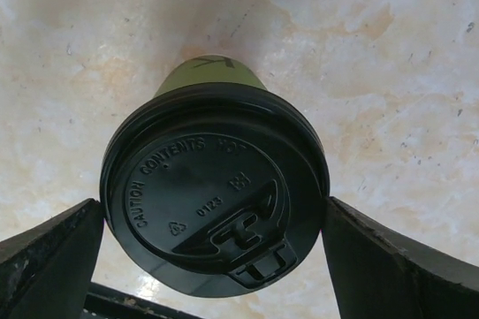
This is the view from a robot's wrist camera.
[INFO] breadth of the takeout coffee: 0.083 m
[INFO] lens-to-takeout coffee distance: 0.134 m
